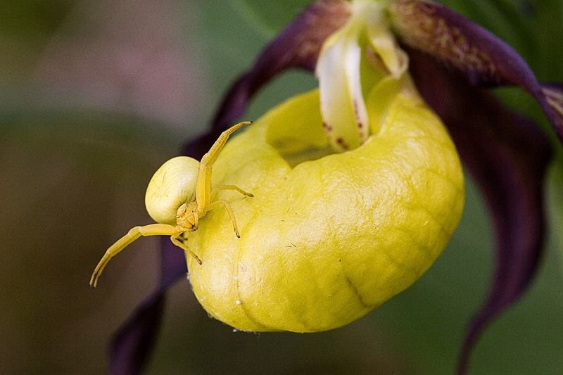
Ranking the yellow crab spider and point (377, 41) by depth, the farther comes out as point (377, 41).
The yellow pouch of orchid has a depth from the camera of 3.3 inches.
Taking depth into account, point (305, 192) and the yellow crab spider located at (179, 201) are 0.5 inches apart.
